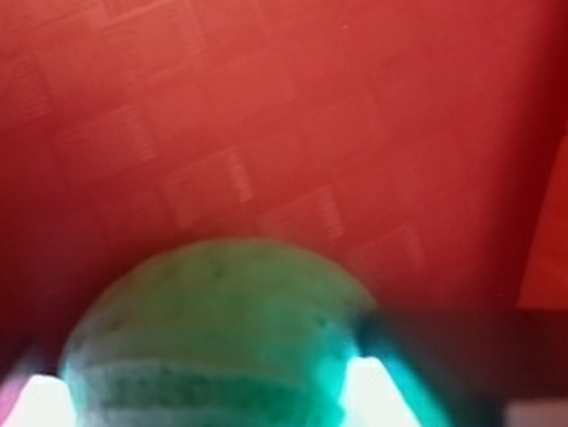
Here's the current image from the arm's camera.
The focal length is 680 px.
camera to pixel <52, 236> distance pls
Reply in plain English.
=> Close to 7.1 cm.
Let me check the distance from pixel <329, 40> to pixel <511, 25>. Reply in plain English.
=> It comes to 2.3 cm.
What is the distance between the camera and pixel <141, 230>? Reply in plain English.
=> Close to 7.4 cm.
